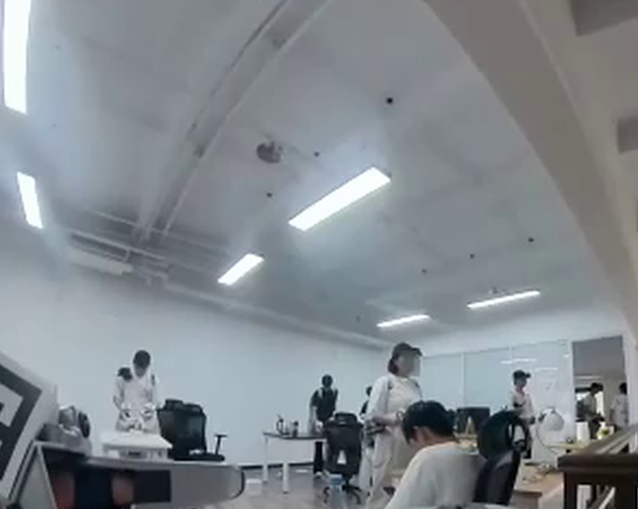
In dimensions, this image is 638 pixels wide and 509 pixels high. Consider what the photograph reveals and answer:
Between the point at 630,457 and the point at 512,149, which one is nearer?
the point at 630,457

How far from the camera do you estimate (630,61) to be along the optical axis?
173.9 cm

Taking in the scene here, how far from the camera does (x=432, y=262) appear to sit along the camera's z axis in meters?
5.286

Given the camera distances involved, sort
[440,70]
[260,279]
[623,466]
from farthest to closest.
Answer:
[260,279] → [440,70] → [623,466]

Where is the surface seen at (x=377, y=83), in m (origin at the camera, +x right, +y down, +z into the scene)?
(0.391, -1.423, 2.744)

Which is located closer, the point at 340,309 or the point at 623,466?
the point at 623,466

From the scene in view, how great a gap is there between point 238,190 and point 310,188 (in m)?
0.900

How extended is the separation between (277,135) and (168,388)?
153.86 inches

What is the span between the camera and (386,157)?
3.494m

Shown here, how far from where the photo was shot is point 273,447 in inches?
199.81

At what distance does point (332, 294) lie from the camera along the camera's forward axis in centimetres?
662.4

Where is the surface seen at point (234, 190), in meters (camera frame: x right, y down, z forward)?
(-1.042, -0.785, 4.405)

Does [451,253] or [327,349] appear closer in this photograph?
[451,253]

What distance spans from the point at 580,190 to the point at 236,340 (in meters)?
5.535

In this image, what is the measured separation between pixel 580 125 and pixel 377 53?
1.925m

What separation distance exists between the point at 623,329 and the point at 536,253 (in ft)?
6.111

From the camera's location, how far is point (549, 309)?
4.481m

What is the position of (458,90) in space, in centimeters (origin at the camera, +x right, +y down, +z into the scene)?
(102.6, -142.4, 258.2)

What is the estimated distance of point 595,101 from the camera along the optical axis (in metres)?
2.143

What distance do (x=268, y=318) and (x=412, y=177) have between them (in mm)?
3747

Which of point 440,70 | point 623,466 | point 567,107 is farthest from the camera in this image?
point 440,70

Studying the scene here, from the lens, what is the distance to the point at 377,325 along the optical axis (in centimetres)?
639.7

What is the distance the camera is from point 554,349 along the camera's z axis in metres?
4.099
